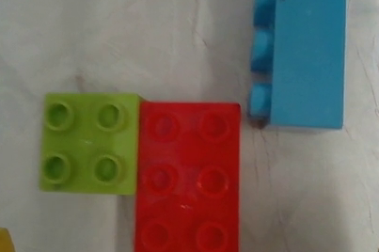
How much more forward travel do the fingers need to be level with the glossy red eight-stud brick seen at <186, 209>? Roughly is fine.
Approximately 18 mm
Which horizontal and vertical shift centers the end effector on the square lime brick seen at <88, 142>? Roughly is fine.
Left 33 mm, then up 12 mm
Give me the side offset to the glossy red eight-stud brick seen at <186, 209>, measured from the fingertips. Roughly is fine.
Left 3 mm
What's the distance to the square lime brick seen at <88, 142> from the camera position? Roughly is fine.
Approximately 115 mm
